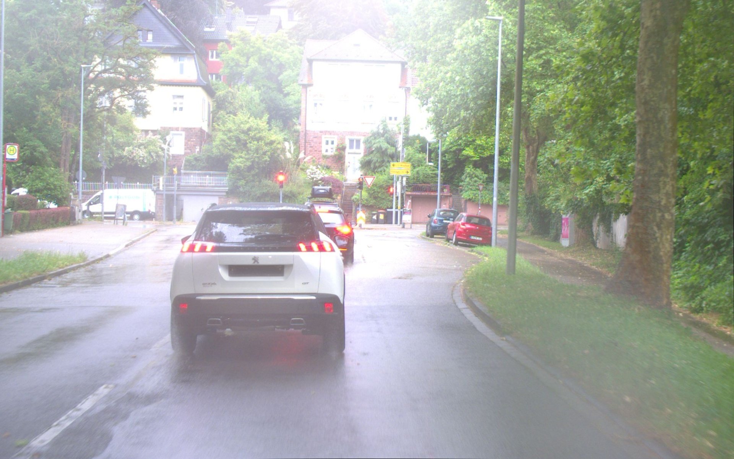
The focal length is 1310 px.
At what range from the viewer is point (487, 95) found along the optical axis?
2035 inches

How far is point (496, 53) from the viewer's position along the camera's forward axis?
48986 millimetres

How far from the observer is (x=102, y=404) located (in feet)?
32.6

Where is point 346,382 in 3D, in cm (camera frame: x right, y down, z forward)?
(-17, 149, 1248)

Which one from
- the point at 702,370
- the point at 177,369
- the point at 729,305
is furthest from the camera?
the point at 729,305

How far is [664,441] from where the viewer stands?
8.39 meters

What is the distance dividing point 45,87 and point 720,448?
70.0 metres

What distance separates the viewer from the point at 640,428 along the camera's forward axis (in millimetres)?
8946

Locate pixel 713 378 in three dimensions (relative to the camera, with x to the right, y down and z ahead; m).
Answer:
(2.82, 1.23, 10.57)

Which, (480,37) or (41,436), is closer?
(41,436)

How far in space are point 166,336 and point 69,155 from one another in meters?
68.1

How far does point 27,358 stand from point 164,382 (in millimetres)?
1325

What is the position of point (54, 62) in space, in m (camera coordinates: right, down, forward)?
(-17.89, -9.31, 75.60)

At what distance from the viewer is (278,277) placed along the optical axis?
12.4 meters

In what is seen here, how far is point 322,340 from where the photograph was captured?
1258 cm

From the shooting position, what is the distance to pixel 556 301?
17824 millimetres

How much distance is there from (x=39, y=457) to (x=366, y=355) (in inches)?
201

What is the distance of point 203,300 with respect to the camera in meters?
12.4

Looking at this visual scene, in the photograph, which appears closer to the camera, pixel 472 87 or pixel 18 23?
pixel 472 87

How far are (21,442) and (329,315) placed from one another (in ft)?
15.2

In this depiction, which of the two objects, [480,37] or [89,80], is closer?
[480,37]

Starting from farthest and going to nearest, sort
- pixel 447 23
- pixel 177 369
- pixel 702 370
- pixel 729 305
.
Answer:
pixel 447 23 → pixel 729 305 → pixel 177 369 → pixel 702 370

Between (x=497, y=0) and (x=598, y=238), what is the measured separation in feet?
36.4
